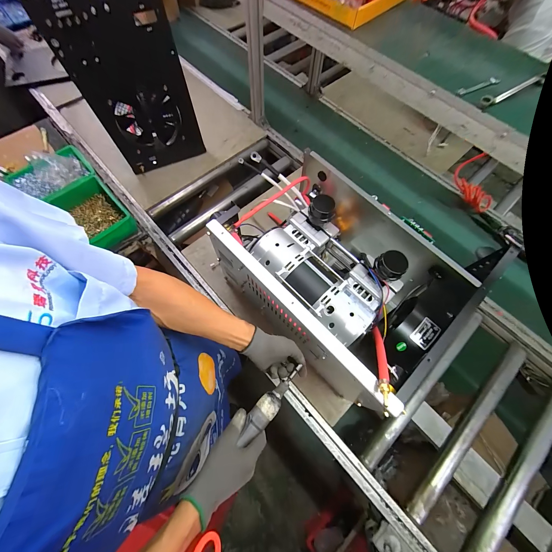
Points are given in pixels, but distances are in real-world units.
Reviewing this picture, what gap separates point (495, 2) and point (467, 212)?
0.795 meters

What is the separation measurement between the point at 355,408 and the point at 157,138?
159.8 centimetres

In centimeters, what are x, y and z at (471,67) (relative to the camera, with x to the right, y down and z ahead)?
(51.2, -54.6, 62.1)

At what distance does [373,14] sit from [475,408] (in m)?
1.172

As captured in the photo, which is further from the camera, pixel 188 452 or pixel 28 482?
pixel 188 452

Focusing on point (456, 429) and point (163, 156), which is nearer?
point (456, 429)

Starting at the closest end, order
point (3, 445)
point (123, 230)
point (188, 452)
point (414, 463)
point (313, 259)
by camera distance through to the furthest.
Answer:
point (3, 445) < point (188, 452) < point (313, 259) < point (123, 230) < point (414, 463)

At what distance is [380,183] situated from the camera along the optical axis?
97.5 cm

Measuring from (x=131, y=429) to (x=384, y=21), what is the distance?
1.118 meters

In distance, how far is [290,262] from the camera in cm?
50.4

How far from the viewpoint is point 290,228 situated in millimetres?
565

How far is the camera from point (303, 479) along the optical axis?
46.49 inches

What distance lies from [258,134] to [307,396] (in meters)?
1.051

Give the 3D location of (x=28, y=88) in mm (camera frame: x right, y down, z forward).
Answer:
(-1097, -833, 1051)

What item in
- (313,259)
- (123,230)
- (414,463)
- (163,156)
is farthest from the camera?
(414,463)

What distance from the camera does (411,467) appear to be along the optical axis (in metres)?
1.050

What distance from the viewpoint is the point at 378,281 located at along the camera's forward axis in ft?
1.661

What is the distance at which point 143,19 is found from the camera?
0.583 m

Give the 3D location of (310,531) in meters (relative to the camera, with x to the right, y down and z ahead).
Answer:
(0.149, 1.106, 1.024)

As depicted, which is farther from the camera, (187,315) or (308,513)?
(308,513)

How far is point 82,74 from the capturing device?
1.985ft

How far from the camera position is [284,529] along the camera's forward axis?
1108 millimetres

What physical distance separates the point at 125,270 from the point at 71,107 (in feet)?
4.062
